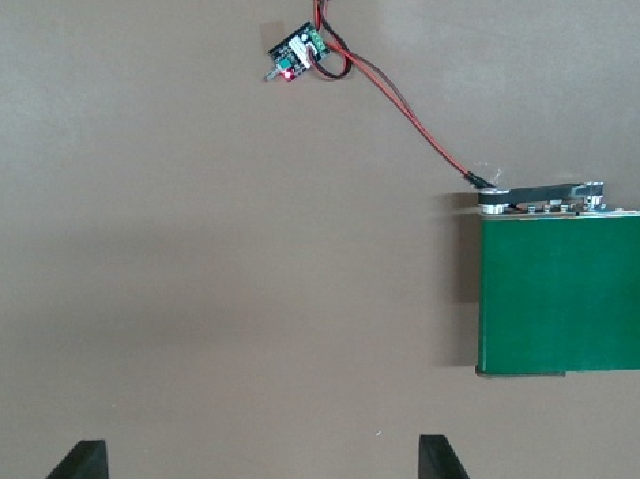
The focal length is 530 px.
Input: Please estimate how far the spot at pixel (200, 102) lies from the spot at pixel (308, 210).
1: 3.3 inches
2: 6.0 inches
Output: 2: 6.0 inches
Input: Compared with the spot at pixel (631, 3), is the spot at pixel (556, 463) closer to the camera?
1: Yes
2: No
Output: 2: No
Input: So how far away from us is the spot at pixel (162, 384) in this picture?
1: 23.0 inches
2: 39.5 inches
Output: 1: 23.0 inches
Input: At what distance from the camera does the spot at pixel (22, 419) appear?
1: 8.0 inches
2: 23.4 inches
3: 40.1 inches
4: 13.7 inches
Output: 2: 23.4 inches
Input: From the camera's point of view, is the spot at pixel (266, 237) more than 41 inches away?
1: No
2: Yes
Output: 1: No
Input: camera to the spot at pixel (308, 210) distance pls
1: 21.5 inches
2: 10.4 inches
Output: 1: 21.5 inches
Input: How far does the camera sit from the spot at pixel (200, 102)?
1: 35.5 inches
2: 20.7 inches
3: 12.1 inches
4: 60.7 inches
Output: 2: 20.7 inches
